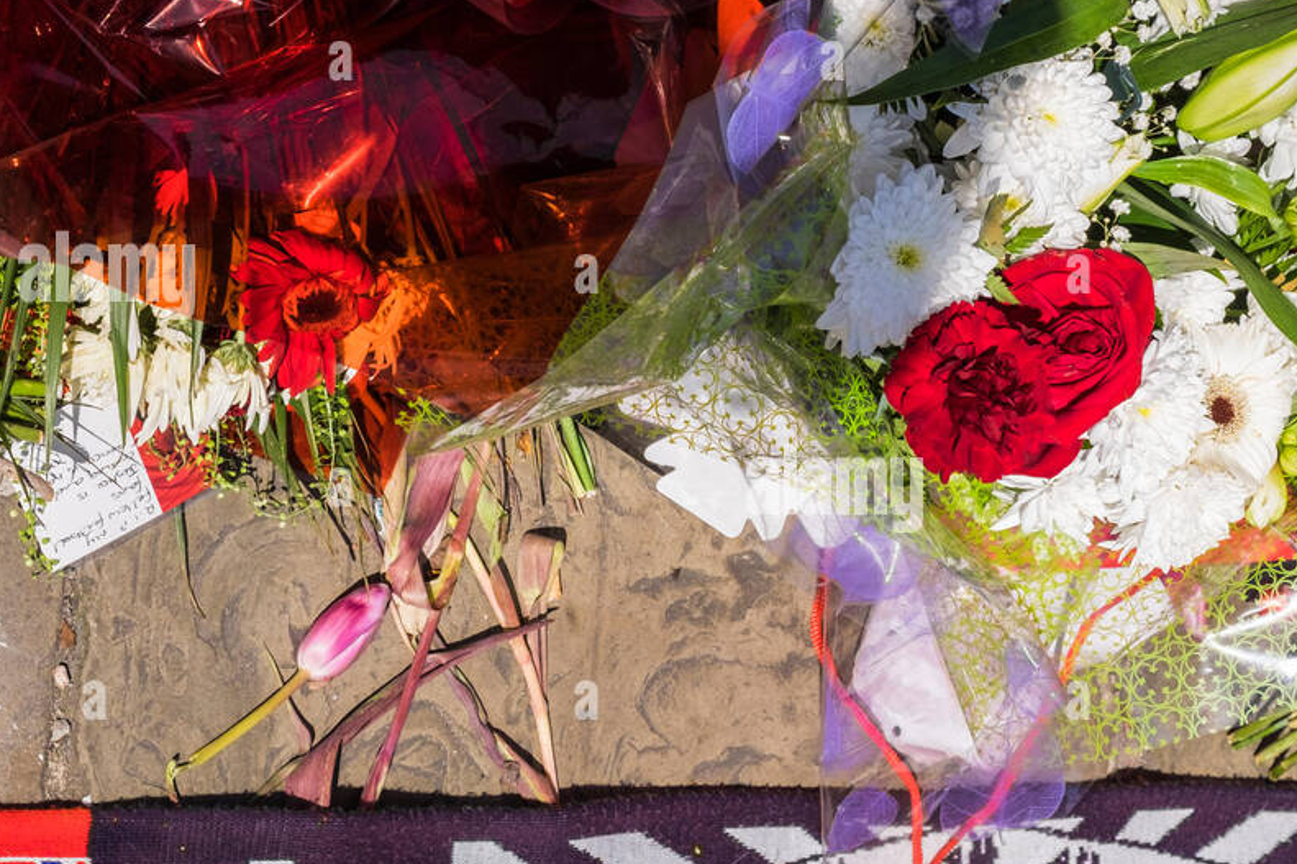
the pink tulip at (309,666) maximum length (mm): 184
